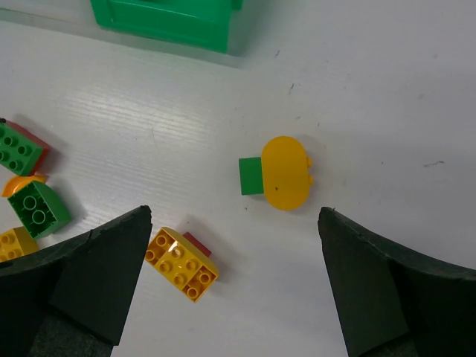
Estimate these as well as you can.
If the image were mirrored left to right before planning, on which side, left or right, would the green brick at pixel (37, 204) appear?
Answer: right
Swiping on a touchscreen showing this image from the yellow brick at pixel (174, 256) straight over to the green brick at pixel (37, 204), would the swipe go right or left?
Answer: left
